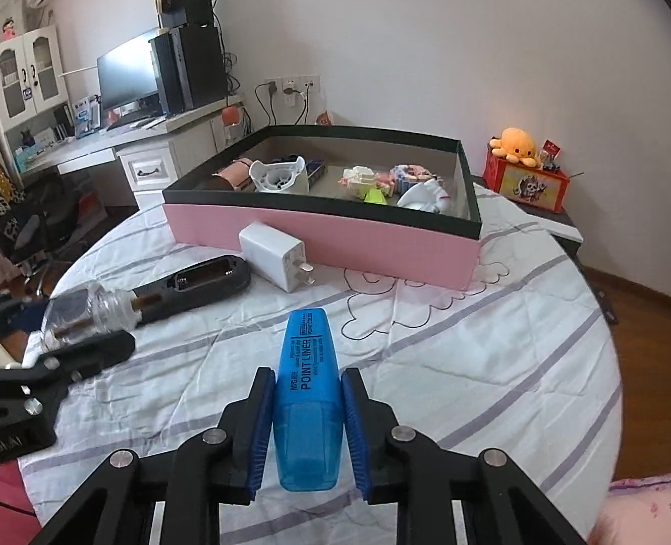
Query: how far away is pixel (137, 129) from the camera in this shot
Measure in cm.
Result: About 88.3 cm.
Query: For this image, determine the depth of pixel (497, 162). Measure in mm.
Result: It's 987 mm away.
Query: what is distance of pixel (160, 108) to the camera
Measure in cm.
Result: It's 114.4 cm away.
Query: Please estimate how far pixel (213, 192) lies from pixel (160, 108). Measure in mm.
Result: They're about 1348 mm apart.
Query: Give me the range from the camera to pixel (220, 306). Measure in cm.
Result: 21.8 cm, roughly.
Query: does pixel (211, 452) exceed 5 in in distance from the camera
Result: No
